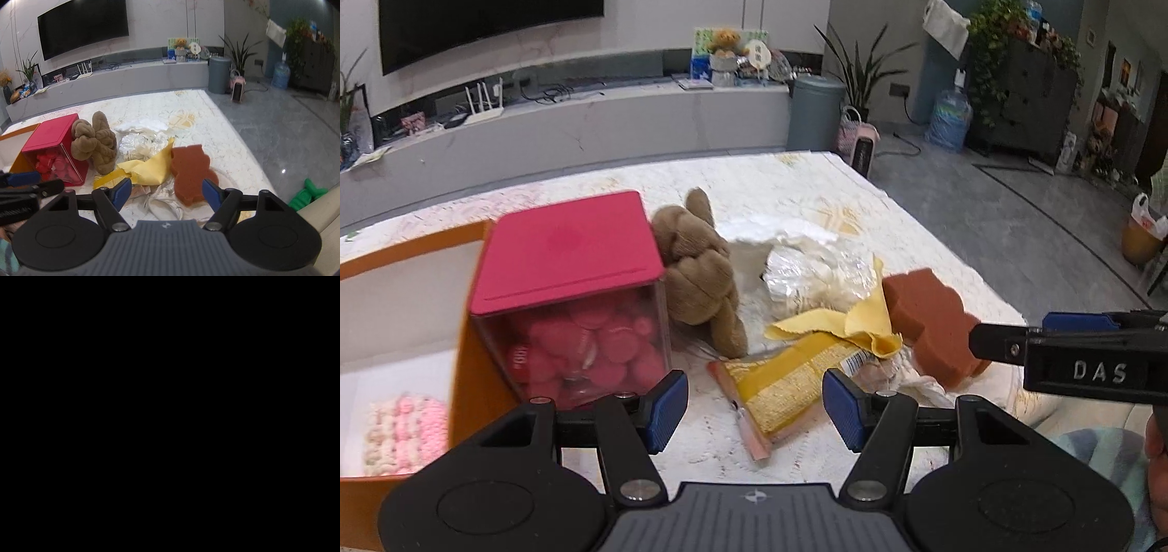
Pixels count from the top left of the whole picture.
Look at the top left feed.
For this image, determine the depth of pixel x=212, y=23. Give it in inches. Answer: The camera is 58.0 in from pixel x=212, y=23.
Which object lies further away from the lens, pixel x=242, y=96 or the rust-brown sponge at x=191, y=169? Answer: pixel x=242, y=96
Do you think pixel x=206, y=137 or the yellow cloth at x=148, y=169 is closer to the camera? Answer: The yellow cloth at x=148, y=169 is the nearer one.
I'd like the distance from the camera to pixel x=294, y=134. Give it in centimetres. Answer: Roughly 101.7 cm from the viewpoint.
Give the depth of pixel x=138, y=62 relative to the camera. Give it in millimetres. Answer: Estimated at 1727 mm.
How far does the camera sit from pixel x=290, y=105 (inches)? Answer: Close to 55.5 in.
